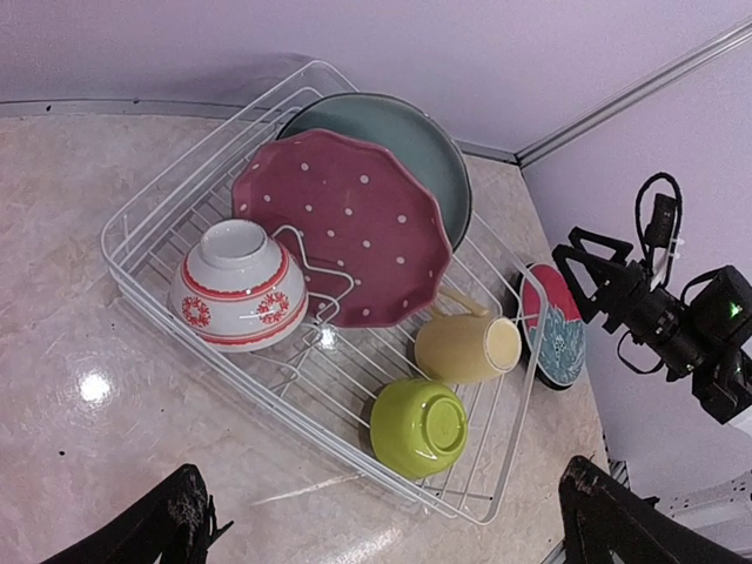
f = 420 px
<question>How far off is the lime green bowl @ x=418, y=420 from the hand's fingertips?
1. 29.7 cm
2. 44.5 cm</question>
<answer>1. 29.7 cm</answer>
<question>Q: lateral offset of the small red-white bowl @ x=239, y=293 from the end effector's fingertips.
1. right: 9.4 cm
2. left: 9.4 cm</question>
<answer>2. left: 9.4 cm</answer>
<question>Relative to the gripper, how far over to the left or right is the dish rack @ x=320, y=378?
1. left: 5.7 cm
2. right: 5.7 cm</question>
<answer>1. left: 5.7 cm</answer>
<question>sideways move needed to align with the pale yellow cup @ x=471, y=347?
1. left: 9.5 cm
2. right: 9.5 cm</question>
<answer>2. right: 9.5 cm</answer>
<question>Tell me how to nudge the arm so it's aiming right at the teal plate @ x=382, y=120.
1. right: 0.5 cm, down: 6.5 cm
2. right: 0.5 cm, up: 6.5 cm</question>
<answer>2. right: 0.5 cm, up: 6.5 cm</answer>
